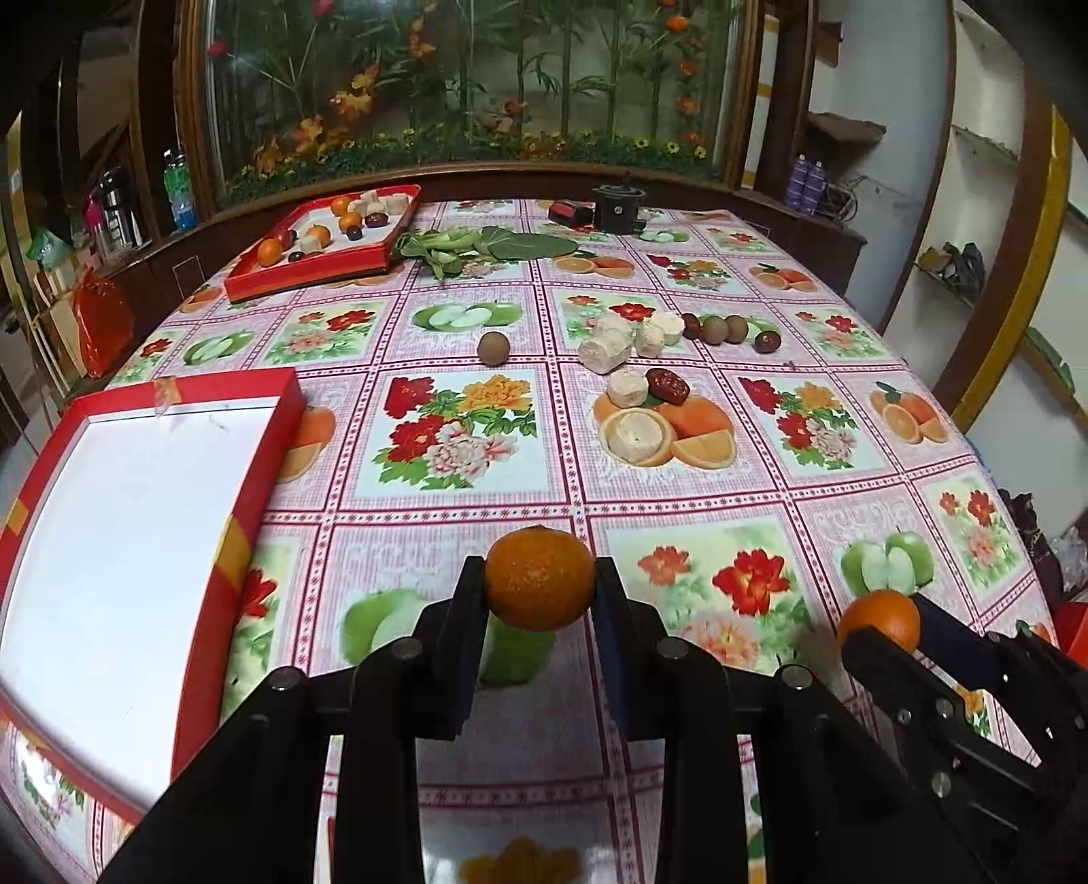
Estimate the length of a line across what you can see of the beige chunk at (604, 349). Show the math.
Real size ≈ 3.4 cm
Endpoints: (583, 364), (626, 336)
Size in the image = √((626 - 583)² + (364 - 336)²) = 51 px
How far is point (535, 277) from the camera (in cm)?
36.8
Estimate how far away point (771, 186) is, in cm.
114.6
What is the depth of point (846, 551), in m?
0.182
